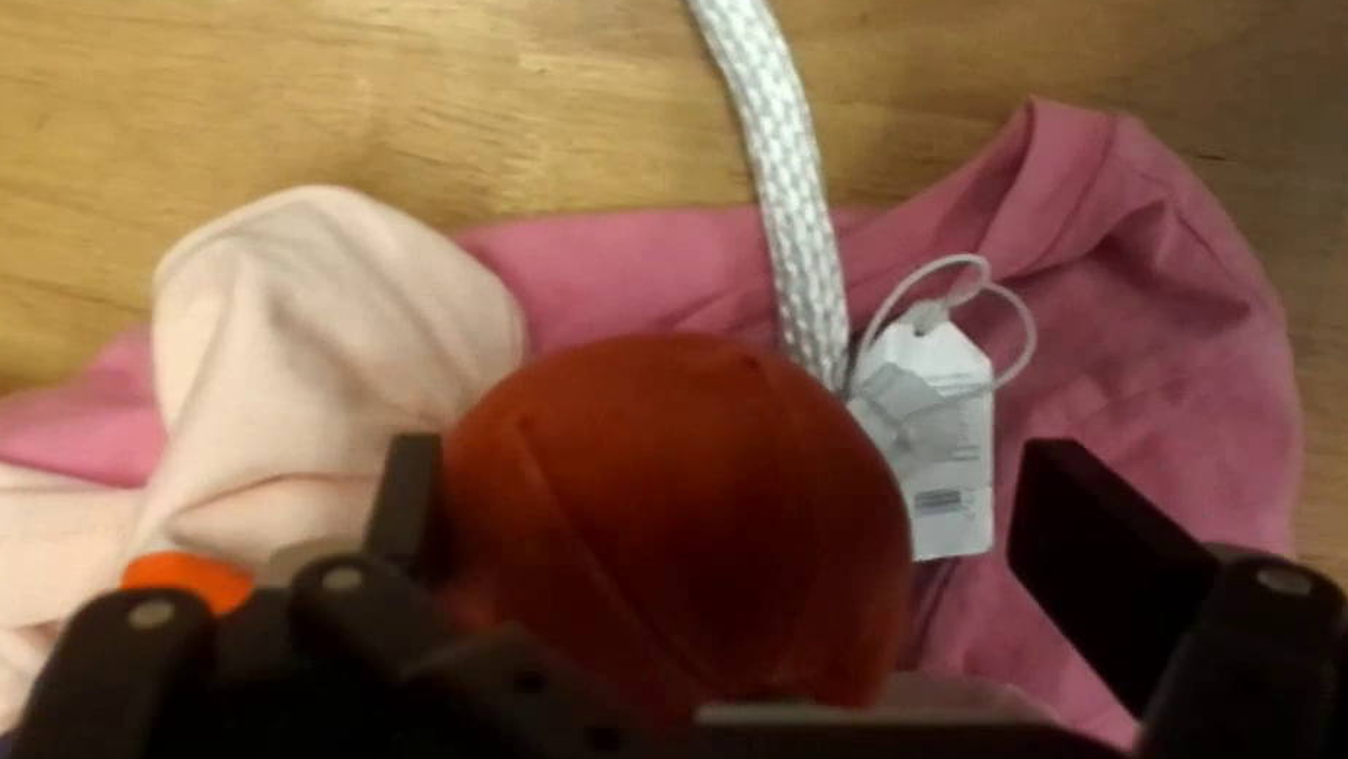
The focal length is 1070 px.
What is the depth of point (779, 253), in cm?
21.0
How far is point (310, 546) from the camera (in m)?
0.179
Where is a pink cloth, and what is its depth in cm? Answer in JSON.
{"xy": [1157, 380], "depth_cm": 20.7}
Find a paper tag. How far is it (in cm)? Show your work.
Location: (924, 372)
Edge pixels: (921, 333), (921, 559)
Size in pixels = 559 - 333 = 226 px
Actual size ≈ 4.6 cm
Depth = focal length * actual size / size in pixels = 1070 * 4.6 / 226 = 21.8 cm
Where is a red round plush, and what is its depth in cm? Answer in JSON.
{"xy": [677, 518], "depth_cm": 15.2}
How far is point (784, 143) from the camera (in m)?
0.211
